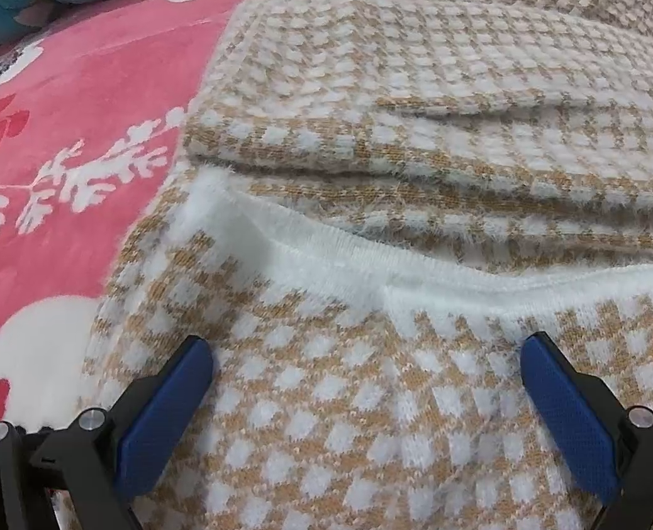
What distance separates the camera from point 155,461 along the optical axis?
0.075 meters

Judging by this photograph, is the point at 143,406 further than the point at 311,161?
No

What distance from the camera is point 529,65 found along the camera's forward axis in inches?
5.49

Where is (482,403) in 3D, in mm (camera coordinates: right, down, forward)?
(40, 37, 91)

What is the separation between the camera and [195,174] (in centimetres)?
12.7

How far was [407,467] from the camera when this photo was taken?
8.5 cm

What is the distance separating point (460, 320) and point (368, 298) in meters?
0.027

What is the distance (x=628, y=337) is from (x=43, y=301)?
0.212 meters

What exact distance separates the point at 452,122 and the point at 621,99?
0.086 metres

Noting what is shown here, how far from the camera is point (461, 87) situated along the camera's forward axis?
13.7 cm

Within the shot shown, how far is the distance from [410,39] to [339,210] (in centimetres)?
10.1

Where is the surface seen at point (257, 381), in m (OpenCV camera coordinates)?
(-0.020, 0.033, 0.104)

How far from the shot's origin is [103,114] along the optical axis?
0.205 metres

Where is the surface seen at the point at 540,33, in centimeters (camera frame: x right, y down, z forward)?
(11.3, -12.4, 15.7)

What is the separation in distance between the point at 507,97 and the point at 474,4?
88mm

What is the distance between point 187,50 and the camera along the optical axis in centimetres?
23.9

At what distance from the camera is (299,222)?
122 mm

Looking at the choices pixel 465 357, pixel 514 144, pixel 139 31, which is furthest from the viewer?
pixel 139 31

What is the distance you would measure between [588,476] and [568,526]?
0.021m

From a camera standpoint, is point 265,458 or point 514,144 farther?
point 514,144

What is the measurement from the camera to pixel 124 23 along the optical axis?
0.330 metres

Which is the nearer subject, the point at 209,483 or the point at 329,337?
the point at 209,483

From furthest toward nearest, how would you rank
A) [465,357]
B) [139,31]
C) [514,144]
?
[139,31] → [514,144] → [465,357]
